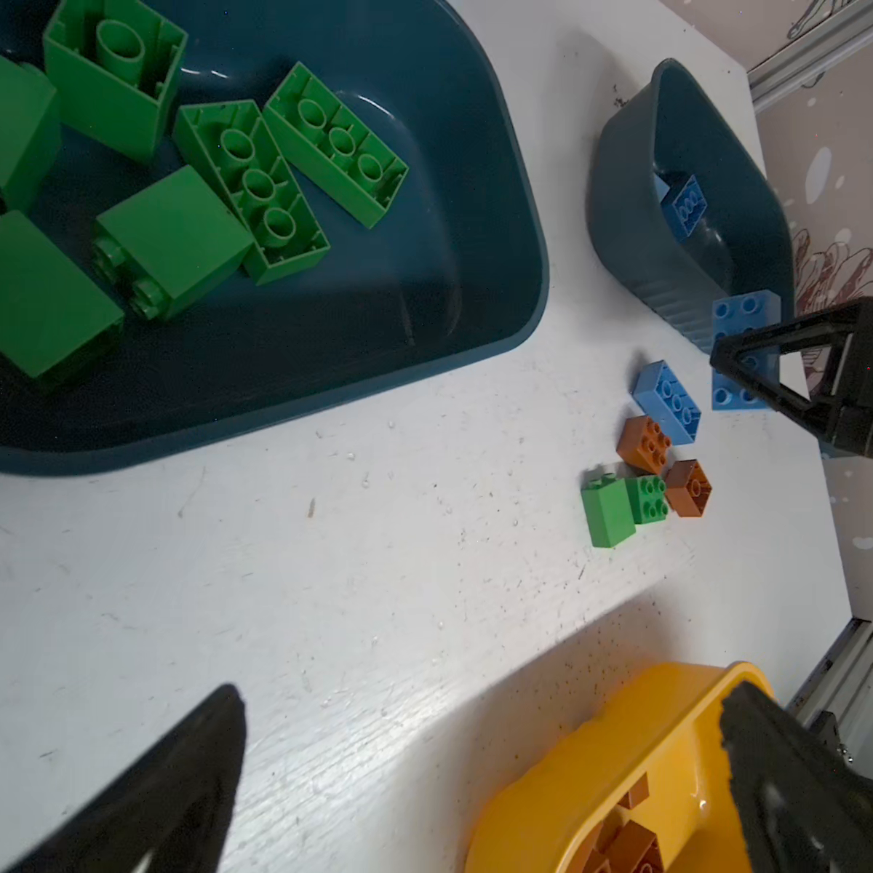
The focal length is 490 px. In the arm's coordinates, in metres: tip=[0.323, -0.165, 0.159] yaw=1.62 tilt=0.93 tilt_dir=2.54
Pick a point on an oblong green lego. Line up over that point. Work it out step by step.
Oblong green lego: at (226, 143)
Spot straight below the gripper: (258, 623)
Offset right in the picture ≈ -0.036 m
Offset up in the picture ≈ 0.182 m
Picture right, in the arm's axes = (cos(yaw), sin(yaw)) = (cos(1.62), sin(1.62)) = (-0.049, 0.999)
Picture up, in the arm's axes = (-sin(yaw), cos(yaw)) = (-0.999, -0.049)
Move = offset right × picture right + offset up × picture up = -0.036 × (-0.049, 0.999) + 0.182 × (-0.999, -0.049) = (-0.180, -0.045) m
New position = tip + move = (0.323, -0.165) + (-0.180, -0.045) = (0.143, -0.210) m
Distance to move = √((-0.180)² + (-0.045)²) = 0.186 m
Already lined up (within 0.02 m)? 0.186 ≥ 0.02, so no
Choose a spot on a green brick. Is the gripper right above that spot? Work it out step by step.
Green brick: at (328, 143)
Spot straight below the gripper: (258, 623)
Offset right in the picture ≈ 0.005 m
Offset up in the picture ≈ 0.201 m
Picture right, in the arm's axes = (cos(yaw), sin(yaw)) = (cos(1.62), sin(1.62)) = (-0.049, 0.999)
Picture up, in the arm's axes = (-sin(yaw), cos(yaw)) = (-0.999, -0.049)
Move = offset right × picture right + offset up × picture up = 0.005 × (-0.049, 0.999) + 0.201 × (-0.999, -0.049) = (-0.201, -0.005) m
New position = tip + move = (0.323, -0.165) + (-0.201, -0.005) = (0.122, -0.170) m
Distance to move = √((-0.201)² + (-0.005)²) = 0.201 m
Lined up (within 0.02 m)? 0.201 ≥ 0.02, so no
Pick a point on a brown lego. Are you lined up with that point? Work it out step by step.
Brown lego: at (687, 483)
Spot straight below the gripper: (258, 623)
Offset right in the picture ≈ 0.313 m
Offset up in the picture ≈ 0.073 m
Picture right, in the arm's axes = (cos(yaw), sin(yaw)) = (cos(1.62), sin(1.62)) = (-0.049, 0.999)
Picture up, in the arm's axes = (-sin(yaw), cos(yaw)) = (-0.999, -0.049)
Move = offset right × picture right + offset up × picture up = 0.313 × (-0.049, 0.999) + 0.073 × (-0.999, -0.049) = (-0.088, 0.309) m
New position = tip + move = (0.323, -0.165) + (-0.088, 0.309) = (0.235, 0.144) m
Distance to move = √((-0.088)² + 0.309²) = 0.321 m
Lined up (within 0.02 m)? 0.321 ≥ 0.02, so no
